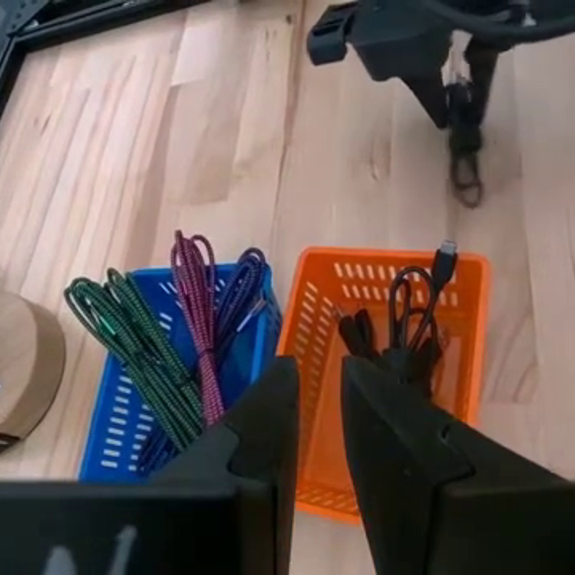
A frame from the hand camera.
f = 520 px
Prompt: Splitting the photo down the middle, which half would be wrong to throw away if the part of the blue basket @ x=122, y=425 is needed, right or left?
Response: left

Prompt: Should the camera pan left to bring the blue basket @ x=122, y=425 to the centre of the shot?
Response: yes

